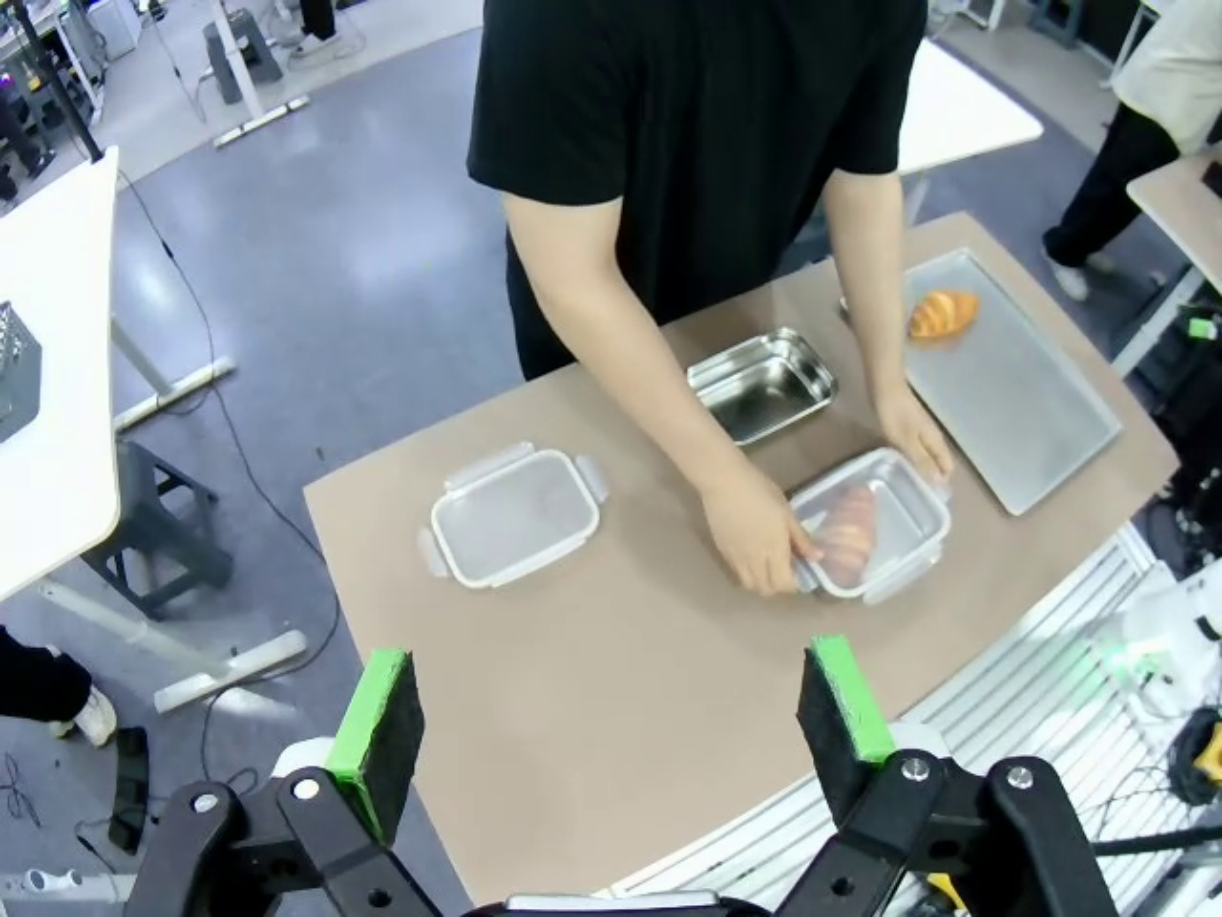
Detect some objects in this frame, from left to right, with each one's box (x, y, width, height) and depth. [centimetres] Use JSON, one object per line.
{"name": "white table", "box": [0, 149, 306, 564], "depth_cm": 84.5}
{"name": "dark gray stool", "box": [82, 443, 151, 176], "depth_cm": 138.6}
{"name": "dark gray stool", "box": [202, 8, 81, 97], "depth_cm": 285.1}
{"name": "clear container lid", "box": [420, 443, 185, 145], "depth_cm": 82.7}
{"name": "gray rectangular tray", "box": [687, 329, 151, 116], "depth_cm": 91.9}
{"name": "clear container lid", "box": [790, 449, 161, 151], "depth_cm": 80.4}
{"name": "croissant", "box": [813, 485, 63, 103], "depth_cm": 76.8}
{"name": "white table", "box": [899, 40, 144, 184], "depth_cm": 126.7}
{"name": "gray rectangular tray", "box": [905, 250, 218, 266], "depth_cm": 89.7}
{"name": "croissant", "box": [909, 290, 71, 48], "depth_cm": 92.6}

